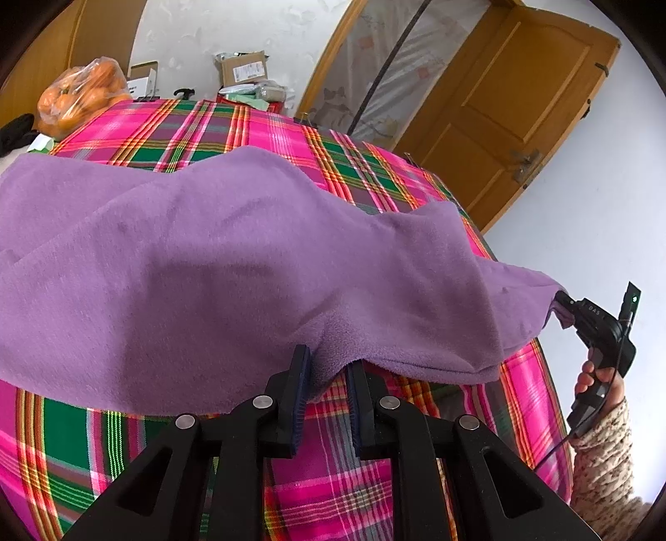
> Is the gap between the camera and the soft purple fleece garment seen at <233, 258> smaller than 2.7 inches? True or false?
false
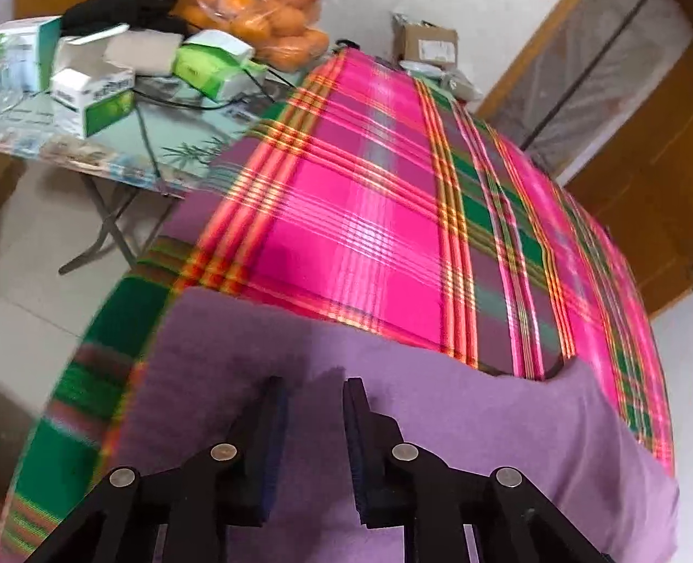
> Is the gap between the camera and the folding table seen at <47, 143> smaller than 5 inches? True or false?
false
